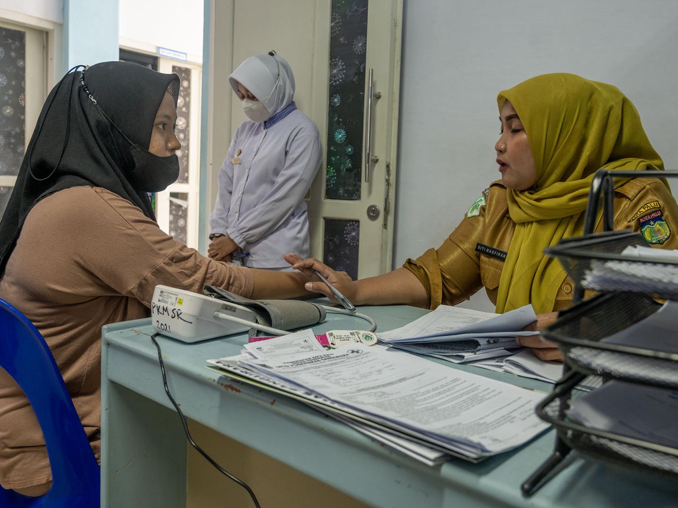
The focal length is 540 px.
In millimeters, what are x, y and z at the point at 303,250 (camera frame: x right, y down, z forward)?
(-161, -14, 2453)

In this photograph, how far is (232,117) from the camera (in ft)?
9.26

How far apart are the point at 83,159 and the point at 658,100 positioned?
1.63 meters

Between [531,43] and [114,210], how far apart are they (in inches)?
61.6

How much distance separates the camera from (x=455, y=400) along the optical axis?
1.89 feet

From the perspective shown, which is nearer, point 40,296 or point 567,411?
point 567,411

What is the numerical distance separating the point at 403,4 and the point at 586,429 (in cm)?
217

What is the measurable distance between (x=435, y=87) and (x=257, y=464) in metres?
1.62

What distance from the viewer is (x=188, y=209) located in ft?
16.8

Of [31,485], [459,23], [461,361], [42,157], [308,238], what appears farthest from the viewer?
[308,238]

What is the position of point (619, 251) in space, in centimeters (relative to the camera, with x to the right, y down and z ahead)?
(25, 0, 48)

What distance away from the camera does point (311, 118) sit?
2.53 metres

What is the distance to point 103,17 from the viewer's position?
4088 millimetres

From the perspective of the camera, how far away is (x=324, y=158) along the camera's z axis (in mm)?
2494

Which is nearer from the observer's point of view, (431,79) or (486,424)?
(486,424)

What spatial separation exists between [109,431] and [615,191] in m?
1.11

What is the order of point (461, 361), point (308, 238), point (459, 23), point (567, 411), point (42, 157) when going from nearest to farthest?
point (567, 411), point (461, 361), point (42, 157), point (459, 23), point (308, 238)

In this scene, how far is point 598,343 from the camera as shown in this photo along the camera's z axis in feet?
1.30

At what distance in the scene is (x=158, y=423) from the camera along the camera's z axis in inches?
38.9

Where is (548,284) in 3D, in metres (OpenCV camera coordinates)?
(0.48, 0.07, 1.23)

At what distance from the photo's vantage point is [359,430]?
52 cm

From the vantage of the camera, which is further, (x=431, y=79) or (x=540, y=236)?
(x=431, y=79)

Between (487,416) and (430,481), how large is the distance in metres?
0.10
